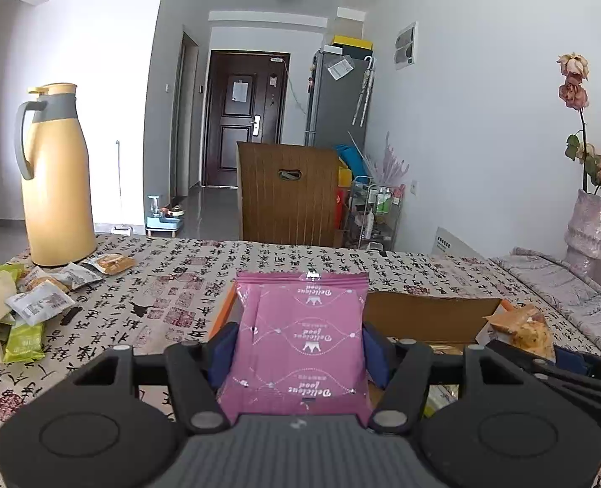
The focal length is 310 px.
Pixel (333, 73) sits 2.67 m from the camera.
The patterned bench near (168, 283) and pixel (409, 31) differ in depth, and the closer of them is the patterned bench near (168, 283).
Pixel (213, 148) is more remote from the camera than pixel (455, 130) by 3.02 m.
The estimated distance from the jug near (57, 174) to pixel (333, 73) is 2.83 m.
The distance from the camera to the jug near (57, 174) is 0.39 m.
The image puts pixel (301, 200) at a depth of 1.16 m.
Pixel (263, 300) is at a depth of 0.15 m.
